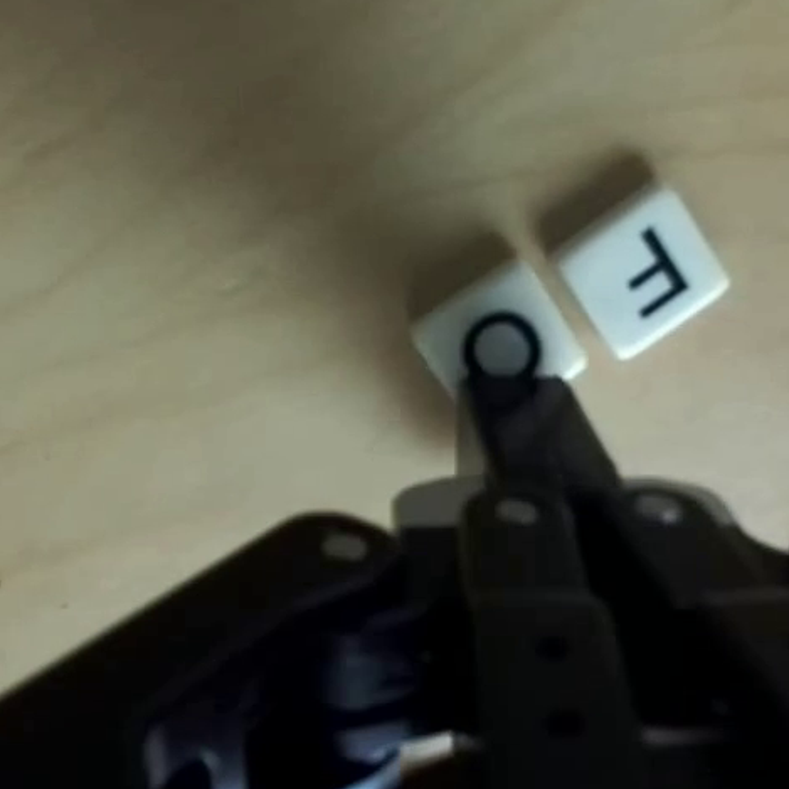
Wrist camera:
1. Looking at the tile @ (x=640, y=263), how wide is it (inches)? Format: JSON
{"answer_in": 0.7}
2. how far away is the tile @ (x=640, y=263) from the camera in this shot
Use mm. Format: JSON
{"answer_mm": 166}
